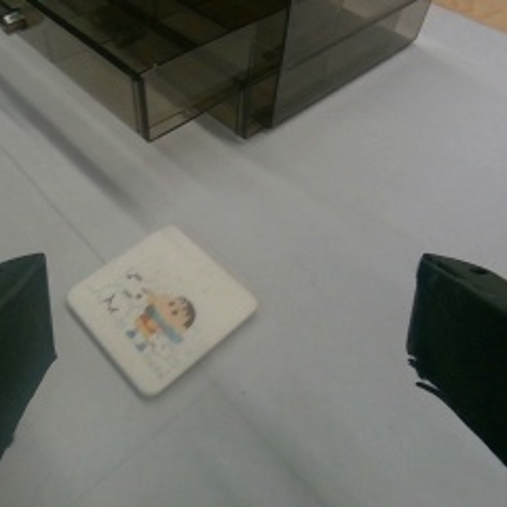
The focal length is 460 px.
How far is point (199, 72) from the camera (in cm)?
18.8
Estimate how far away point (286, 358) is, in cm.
17.4
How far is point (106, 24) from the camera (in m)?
0.284
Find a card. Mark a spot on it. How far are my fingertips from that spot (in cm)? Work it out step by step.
Where the fingertips would meet: pixel (225, 279), depth ≈ 11.2 cm
Card: pixel (161, 305), depth ≈ 18.1 cm
Forward = object depth - fingertip depth = 18.1 - 11.2 = 6.9 cm
Right of the fingertips ≈ -2.0 cm
Down from the fingertips ≈ 1.4 cm
Distance = sqrt(forward^2 + right^2 + down^2) = sqrt(6.9^2 + (-2.0)^2 + 1.4^2) = 7.3 cm
